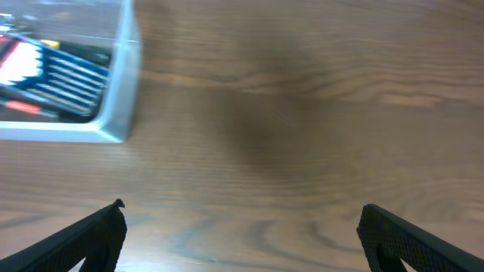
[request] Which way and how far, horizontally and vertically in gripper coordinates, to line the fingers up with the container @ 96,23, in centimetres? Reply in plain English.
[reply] Aligning the claw with the container @ 96,23 in gripper coordinates takes 20.0cm to the left and 7.3cm up.
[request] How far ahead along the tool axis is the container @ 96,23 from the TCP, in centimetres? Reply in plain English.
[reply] The fingertips would come level with the container @ 96,23 after a forward move of 29.6cm.
